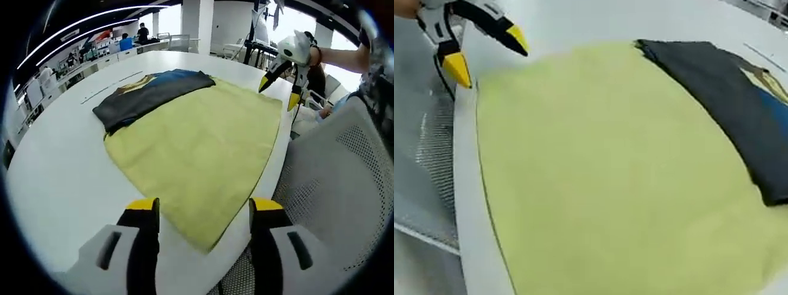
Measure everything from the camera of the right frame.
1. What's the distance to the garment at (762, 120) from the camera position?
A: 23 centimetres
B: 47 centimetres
A
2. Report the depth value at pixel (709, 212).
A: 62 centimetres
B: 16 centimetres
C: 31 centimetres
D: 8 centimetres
B
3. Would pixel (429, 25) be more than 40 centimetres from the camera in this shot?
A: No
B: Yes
A
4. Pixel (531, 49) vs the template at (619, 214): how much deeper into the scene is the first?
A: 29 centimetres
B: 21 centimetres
B
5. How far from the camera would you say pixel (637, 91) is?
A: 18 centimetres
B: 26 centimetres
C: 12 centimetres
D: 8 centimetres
B
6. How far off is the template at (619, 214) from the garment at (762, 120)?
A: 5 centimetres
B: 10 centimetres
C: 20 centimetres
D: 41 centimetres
C
